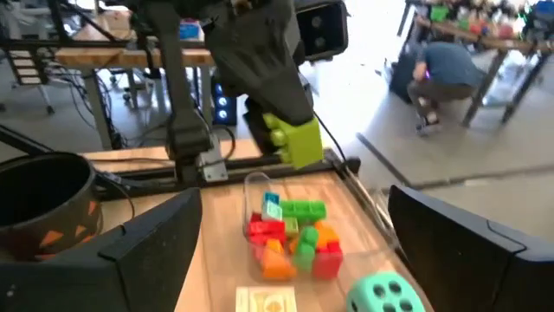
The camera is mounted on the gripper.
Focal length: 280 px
Along the viewing direction, how far away is the point at 197,283 in centimetres? Leave out the unit.

46

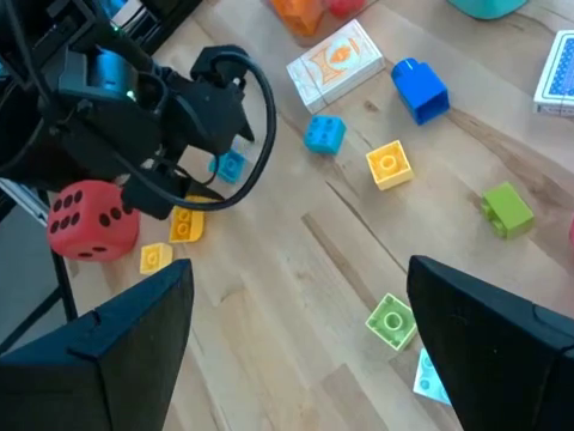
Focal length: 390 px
Along the viewing direction, how far away is the point at 445,128 in centimetres? Leave out the unit.

36

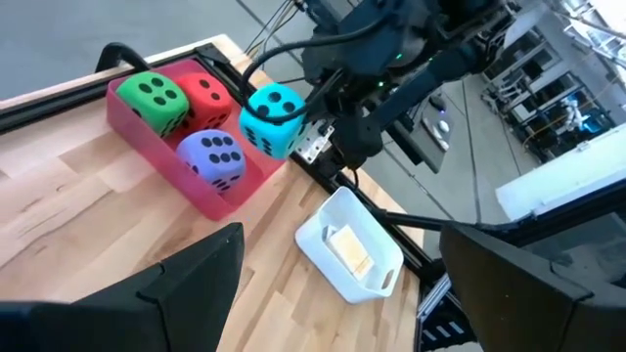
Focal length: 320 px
Along the viewing direction, how far away is the point at 211,212 in centimetres? Leave out the unit.

49

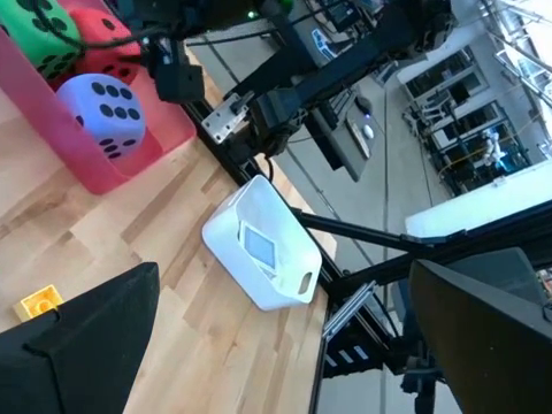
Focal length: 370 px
Along the viewing direction, how far away is the point at 443,109 in centimetres? Leave out the unit.

506

